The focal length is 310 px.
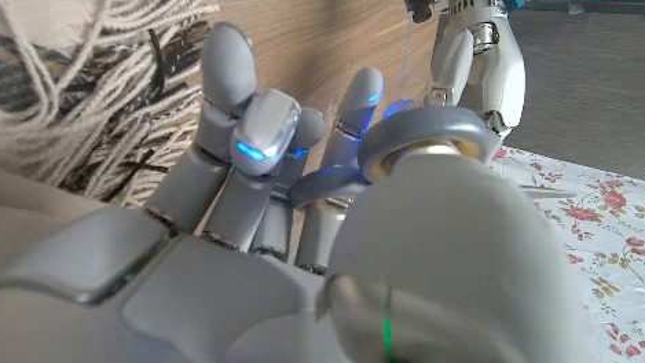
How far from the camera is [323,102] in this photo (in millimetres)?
417

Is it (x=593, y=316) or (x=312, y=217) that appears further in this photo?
(x=593, y=316)

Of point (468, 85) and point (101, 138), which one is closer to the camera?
point (101, 138)

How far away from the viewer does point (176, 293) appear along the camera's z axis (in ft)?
0.197

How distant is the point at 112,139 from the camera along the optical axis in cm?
18.8

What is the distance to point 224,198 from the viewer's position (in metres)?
0.098

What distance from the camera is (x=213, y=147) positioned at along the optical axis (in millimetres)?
93

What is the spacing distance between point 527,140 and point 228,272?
2186 millimetres

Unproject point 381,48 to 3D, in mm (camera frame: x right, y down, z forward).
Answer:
(98, -211, 535)

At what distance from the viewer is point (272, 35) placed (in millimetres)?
303

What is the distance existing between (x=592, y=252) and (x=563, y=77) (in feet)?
3.850

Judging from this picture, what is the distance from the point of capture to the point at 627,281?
2.484ft

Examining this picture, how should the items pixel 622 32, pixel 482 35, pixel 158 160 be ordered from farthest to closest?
pixel 622 32 → pixel 482 35 → pixel 158 160

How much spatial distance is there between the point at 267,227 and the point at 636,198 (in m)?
1.223

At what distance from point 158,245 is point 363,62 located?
1.549ft

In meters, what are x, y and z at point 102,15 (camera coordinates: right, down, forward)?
(-0.127, -0.088, 0.165)

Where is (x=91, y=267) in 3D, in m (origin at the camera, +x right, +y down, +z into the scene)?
(-0.046, 0.016, 0.057)

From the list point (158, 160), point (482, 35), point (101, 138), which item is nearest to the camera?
point (101, 138)

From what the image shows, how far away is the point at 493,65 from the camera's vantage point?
28.1 centimetres

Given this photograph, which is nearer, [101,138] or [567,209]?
[101,138]

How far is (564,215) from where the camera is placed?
3.010ft

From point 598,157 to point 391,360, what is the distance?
7.324 feet

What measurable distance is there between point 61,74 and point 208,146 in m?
0.136
